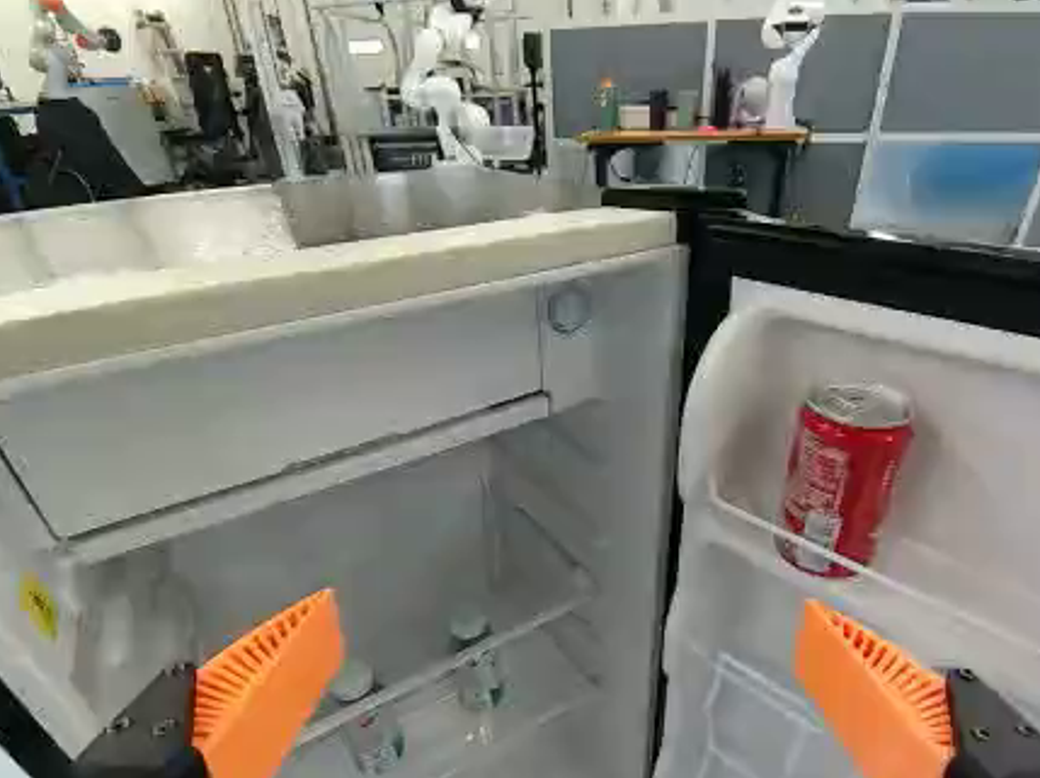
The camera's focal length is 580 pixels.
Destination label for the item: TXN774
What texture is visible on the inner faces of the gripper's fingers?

The inner faces of the gripper's fingers have a series of ridges or ribs.

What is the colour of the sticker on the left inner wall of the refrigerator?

Yellow with dark markings

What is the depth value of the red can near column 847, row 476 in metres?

0.298 m.

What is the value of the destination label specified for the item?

The destination label specified for the item is TXN774.

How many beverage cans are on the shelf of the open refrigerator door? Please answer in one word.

One

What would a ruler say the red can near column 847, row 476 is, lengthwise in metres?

0.107 m.

